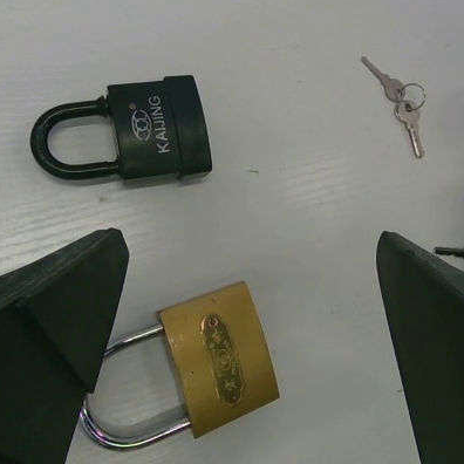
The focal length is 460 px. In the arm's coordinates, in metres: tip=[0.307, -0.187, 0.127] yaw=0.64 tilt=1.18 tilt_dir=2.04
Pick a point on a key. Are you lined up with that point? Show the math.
Key: pixel (408, 115)
Going straight down, the gripper lands at: (175, 265)
Offset right in the image ≈ 0.166 m
Offset up in the image ≈ 0.119 m
Image right, in the arm's axes = (cos(yaw), sin(yaw)) = (cos(0.64), sin(0.64)) = (0.802, 0.597)
Image up, in the arm's axes = (-sin(yaw), cos(yaw)) = (-0.597, 0.802)
Move = offset right × image right + offset up × image up = 0.166 × (0.802, 0.597) + 0.119 × (-0.597, 0.802) = (0.062, 0.195) m
New position = tip + move = (0.307, -0.187) + (0.062, 0.195) = (0.369, 0.008) m
Length of the move = √(0.062² + 0.195²) = 0.205 m
Lined up (within 0.02 m)? 0.205 ≥ 0.02, so no
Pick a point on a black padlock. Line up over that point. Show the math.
Black padlock: pixel (156, 115)
Going straight down, the gripper lands at: (175, 265)
Offset right in the image ≈ -0.020 m
Offset up in the image ≈ 0.075 m
Image right, in the arm's axes = (cos(yaw), sin(yaw)) = (cos(0.64), sin(0.64)) = (0.802, 0.597)
Image up, in the arm's axes = (-sin(yaw), cos(yaw)) = (-0.597, 0.802)
Move = offset right × image right + offset up × image up = -0.020 × (0.802, 0.597) + 0.075 × (-0.597, 0.802) = (-0.061, 0.048) m
New position = tip + move = (0.307, -0.187) + (-0.061, 0.048) = (0.246, -0.139) m
Length of the move = √((-0.061)² + 0.048²) = 0.078 m
Lined up to begin with (within 0.02 m)? 0.078 ≥ 0.02, so no
